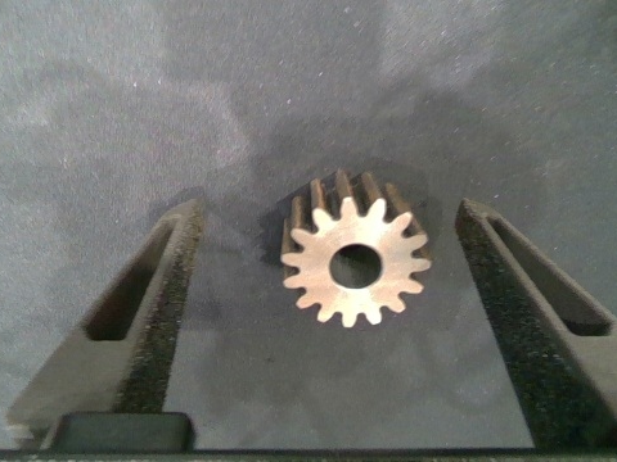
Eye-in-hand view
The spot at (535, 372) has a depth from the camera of 86 millimeters.
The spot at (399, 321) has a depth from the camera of 159 millimeters.
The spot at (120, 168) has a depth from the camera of 131 millimeters.
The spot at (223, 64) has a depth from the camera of 118 millimeters.
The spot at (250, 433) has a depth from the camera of 184 millimeters.
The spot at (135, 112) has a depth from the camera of 123 millimeters.
